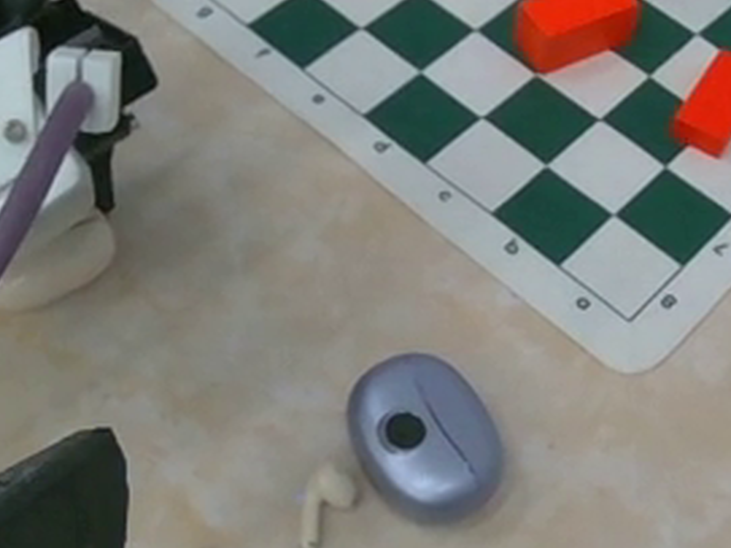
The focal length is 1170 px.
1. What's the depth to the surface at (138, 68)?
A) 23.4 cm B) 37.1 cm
B)
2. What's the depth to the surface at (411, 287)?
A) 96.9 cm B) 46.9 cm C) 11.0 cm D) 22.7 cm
B)
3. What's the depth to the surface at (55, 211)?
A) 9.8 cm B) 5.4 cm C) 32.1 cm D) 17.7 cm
C)
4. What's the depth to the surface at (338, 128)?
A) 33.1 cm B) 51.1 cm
B)
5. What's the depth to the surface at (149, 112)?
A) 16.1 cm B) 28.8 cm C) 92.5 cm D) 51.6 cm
D)
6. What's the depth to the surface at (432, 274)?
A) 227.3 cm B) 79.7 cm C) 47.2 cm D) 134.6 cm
C)
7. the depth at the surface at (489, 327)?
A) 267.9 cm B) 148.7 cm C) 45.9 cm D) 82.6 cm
C)
